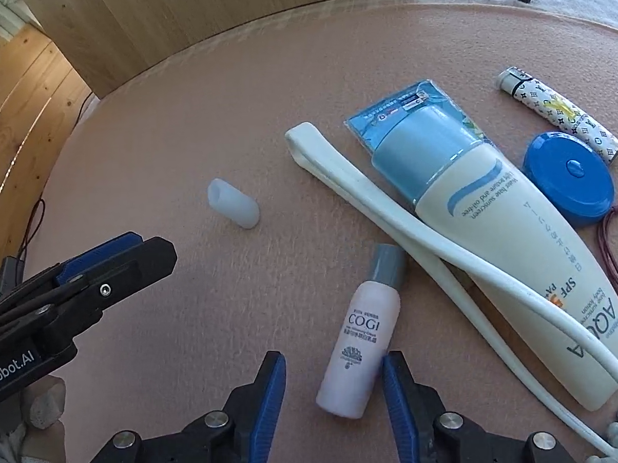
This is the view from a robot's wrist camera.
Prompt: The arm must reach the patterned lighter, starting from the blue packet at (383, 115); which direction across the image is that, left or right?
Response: right

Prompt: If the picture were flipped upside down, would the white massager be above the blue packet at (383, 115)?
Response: yes

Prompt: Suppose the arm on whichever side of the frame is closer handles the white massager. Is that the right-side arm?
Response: yes

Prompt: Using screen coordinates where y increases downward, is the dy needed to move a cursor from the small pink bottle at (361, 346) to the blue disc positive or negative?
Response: negative

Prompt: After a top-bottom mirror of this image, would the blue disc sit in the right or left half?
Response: right

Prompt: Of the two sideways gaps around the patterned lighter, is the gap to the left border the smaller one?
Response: no

